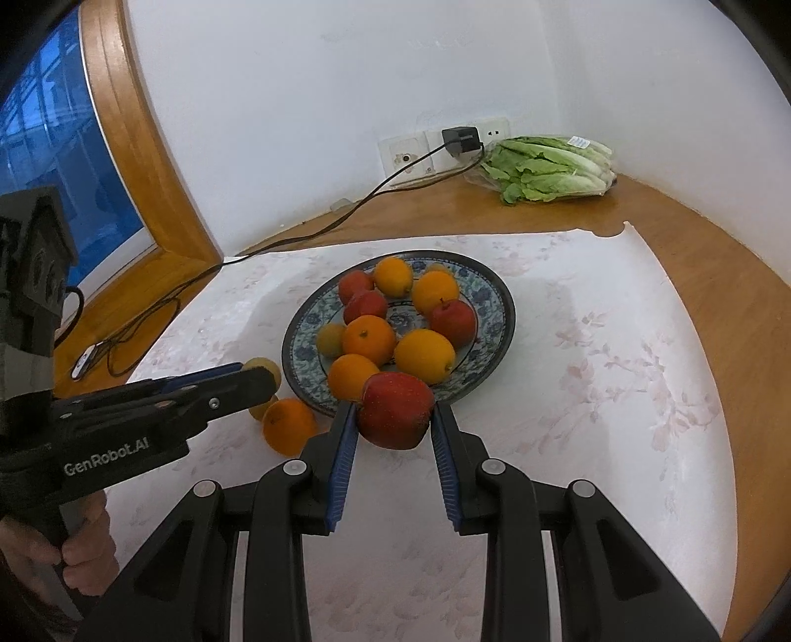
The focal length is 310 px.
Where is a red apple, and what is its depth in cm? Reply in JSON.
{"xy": [394, 413], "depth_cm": 10.8}
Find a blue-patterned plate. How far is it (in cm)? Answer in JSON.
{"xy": [484, 291], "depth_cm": 23.0}
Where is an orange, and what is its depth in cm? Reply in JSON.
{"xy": [289, 422], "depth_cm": 16.3}
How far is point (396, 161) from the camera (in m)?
0.474
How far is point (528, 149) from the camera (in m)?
0.350
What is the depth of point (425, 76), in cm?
39.0
